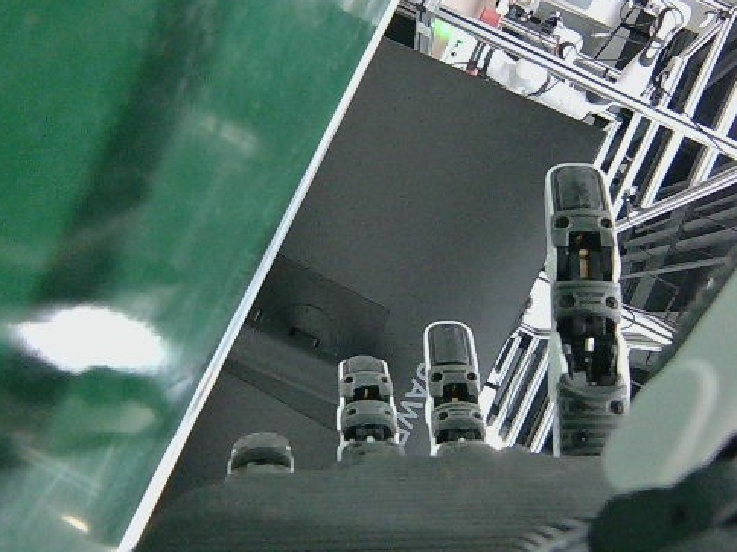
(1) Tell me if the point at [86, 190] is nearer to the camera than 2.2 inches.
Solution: No
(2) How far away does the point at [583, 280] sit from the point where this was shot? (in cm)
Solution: 16 centimeters
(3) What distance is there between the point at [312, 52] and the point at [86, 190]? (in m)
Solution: 0.09 meters
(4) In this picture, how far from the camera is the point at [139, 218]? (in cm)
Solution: 11 centimeters
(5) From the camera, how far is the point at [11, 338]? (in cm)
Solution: 9 centimeters
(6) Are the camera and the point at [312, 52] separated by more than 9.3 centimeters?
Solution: Yes
